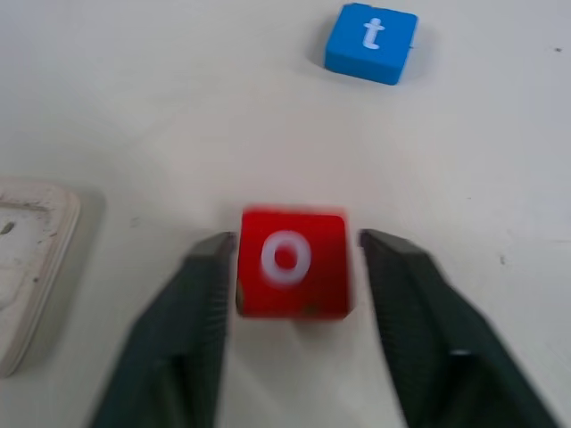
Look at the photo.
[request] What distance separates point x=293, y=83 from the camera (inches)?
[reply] About 5.8 in.
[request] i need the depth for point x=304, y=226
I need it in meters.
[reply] About 0.108 m.
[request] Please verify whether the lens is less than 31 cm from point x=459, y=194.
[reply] Yes.
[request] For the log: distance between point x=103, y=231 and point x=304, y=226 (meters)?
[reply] About 0.070 m.
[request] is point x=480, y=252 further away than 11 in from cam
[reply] No.
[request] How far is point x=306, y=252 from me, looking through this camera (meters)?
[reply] About 0.103 m.
